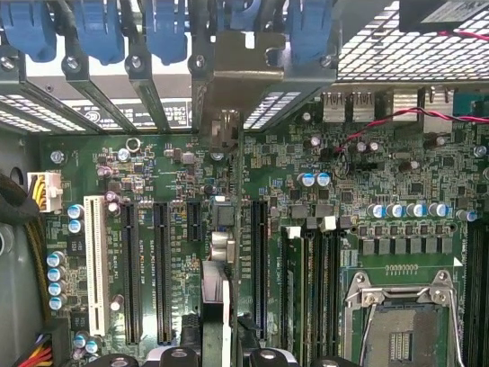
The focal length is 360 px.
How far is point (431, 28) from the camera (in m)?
0.10
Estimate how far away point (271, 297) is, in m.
0.23
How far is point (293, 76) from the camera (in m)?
0.11
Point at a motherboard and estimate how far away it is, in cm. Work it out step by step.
Position in the image: (340, 230)
Edges: (46, 224), (466, 264)
Size in the image = sqrt((466 - 46)^2 + (264 - 224)^2) = 422 px
Actual size: about 27.6 cm
Distance from the camera = focal length * actual size / size in the image = 360 * 27.6 / 422 = 23.5 cm
